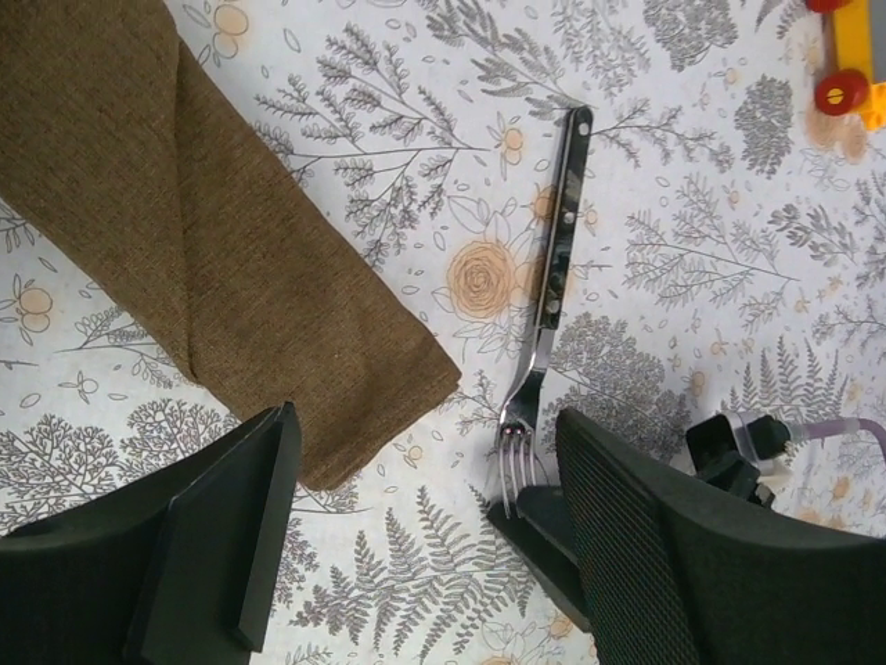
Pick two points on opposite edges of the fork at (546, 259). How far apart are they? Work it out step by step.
Actual size ~ 21.5 cm
Edges: (507, 515), (570, 112)
Apparent size = sqrt((570 - 507)**2 + (515 - 112)**2) = 408 px
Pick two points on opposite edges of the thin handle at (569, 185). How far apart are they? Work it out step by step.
Actual size ~ 11.5 cm
Edges: (548, 327), (581, 107)
Apparent size = sqrt((581 - 548)**2 + (327 - 107)**2) = 222 px
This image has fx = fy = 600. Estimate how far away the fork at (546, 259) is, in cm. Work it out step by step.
Depth = focal length * actual size / apparent size = 600 * 21.5 / 408 = 31.6 cm
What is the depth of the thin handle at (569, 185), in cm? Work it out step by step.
Depth = focal length * actual size / apparent size = 600 * 11.5 / 222 = 31.1 cm
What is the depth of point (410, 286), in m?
0.284
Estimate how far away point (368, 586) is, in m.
0.298
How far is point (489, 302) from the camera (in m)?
0.305
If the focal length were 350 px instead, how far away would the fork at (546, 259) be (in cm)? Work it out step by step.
Depth = focal length * actual size / apparent size = 350 * 21.5 / 408 = 18.4 cm
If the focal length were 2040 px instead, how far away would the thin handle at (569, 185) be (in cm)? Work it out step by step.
Depth = focal length * actual size / apparent size = 2040 * 11.5 / 222 = 105.7 cm
